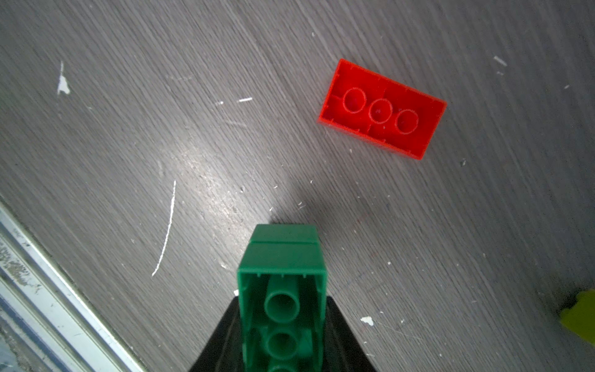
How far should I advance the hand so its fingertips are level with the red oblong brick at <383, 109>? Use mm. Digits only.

65

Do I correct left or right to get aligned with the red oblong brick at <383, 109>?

right

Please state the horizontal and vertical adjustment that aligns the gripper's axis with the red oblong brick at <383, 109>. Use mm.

right by 54, then up by 71

